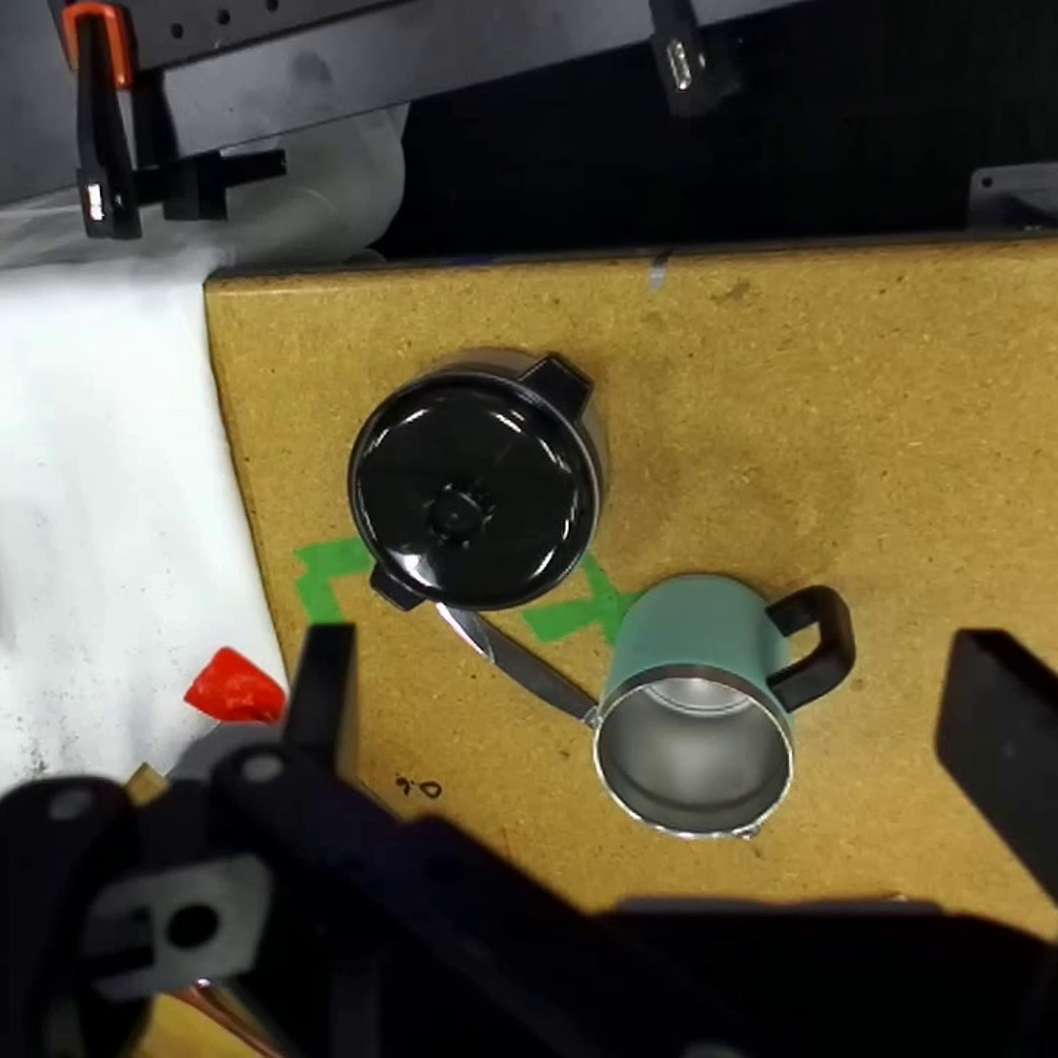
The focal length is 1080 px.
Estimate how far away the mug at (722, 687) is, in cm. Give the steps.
Real size ≈ 12.8 cm
Edge pixels: (673, 834), (754, 593)
Apparent size = √((754 − 673)² + (834 − 593)²) = 254 px
Distance = focal length × real size ÷ apparent size = 1080 × 12.8 ÷ 254 = 54.4 cm
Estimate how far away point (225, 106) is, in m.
0.562
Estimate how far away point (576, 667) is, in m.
0.624
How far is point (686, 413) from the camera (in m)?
0.547
